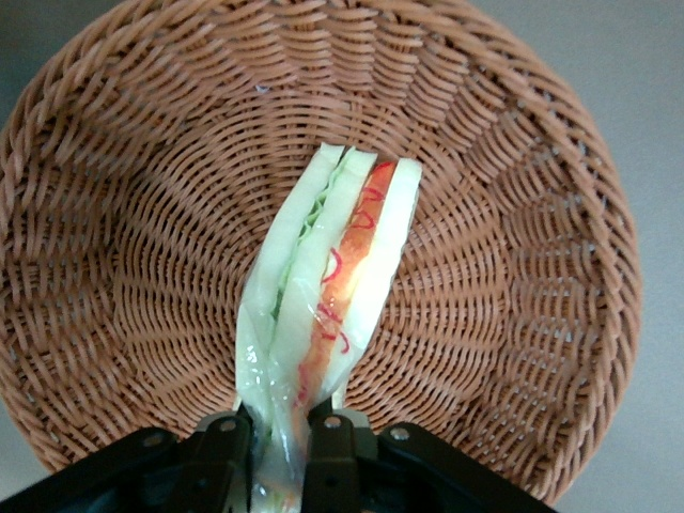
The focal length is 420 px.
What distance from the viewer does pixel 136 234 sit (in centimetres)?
22.2

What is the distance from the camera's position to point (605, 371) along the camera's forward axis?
17.3cm

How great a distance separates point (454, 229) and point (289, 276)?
0.102m

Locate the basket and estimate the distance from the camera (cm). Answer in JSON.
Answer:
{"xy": [129, 268], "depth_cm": 22.7}

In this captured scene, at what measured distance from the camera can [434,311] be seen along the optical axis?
0.714 ft

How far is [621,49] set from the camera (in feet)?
0.660

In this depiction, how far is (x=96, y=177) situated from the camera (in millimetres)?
203

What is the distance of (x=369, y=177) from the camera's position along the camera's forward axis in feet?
0.537

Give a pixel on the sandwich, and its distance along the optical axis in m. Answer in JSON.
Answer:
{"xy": [332, 278], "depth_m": 0.143}

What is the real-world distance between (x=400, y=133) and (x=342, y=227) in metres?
0.076

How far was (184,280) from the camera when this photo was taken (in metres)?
0.227

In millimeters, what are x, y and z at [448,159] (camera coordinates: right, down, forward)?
(51, -50, 204)

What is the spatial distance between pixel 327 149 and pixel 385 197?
0.037 metres

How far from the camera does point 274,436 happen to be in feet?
0.415

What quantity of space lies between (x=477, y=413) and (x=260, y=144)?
0.186m

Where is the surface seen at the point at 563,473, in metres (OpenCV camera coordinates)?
(0.100, 0.097, 0.187)

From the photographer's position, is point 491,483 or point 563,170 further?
point 563,170

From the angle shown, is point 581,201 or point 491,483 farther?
point 581,201
